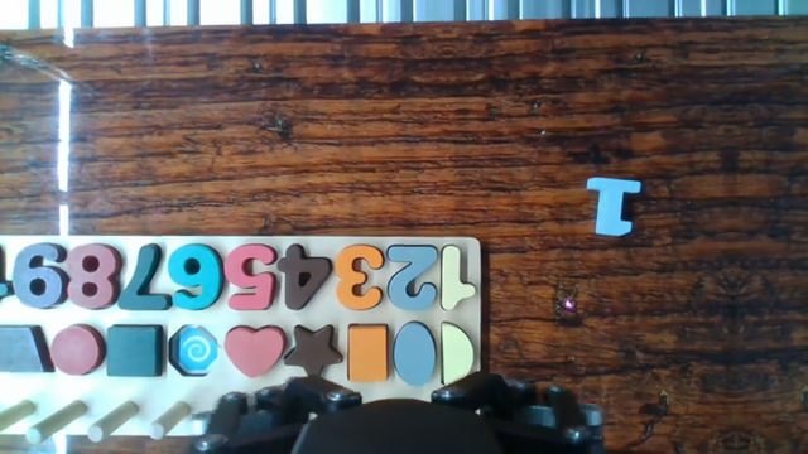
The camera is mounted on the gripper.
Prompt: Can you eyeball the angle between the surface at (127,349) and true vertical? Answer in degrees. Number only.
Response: 86

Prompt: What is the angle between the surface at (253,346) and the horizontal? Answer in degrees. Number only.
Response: 2

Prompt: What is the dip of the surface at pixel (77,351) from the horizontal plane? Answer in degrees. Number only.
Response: 2

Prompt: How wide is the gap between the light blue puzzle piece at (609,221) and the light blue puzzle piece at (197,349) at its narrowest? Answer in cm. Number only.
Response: 29

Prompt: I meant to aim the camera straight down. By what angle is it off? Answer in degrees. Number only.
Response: 1

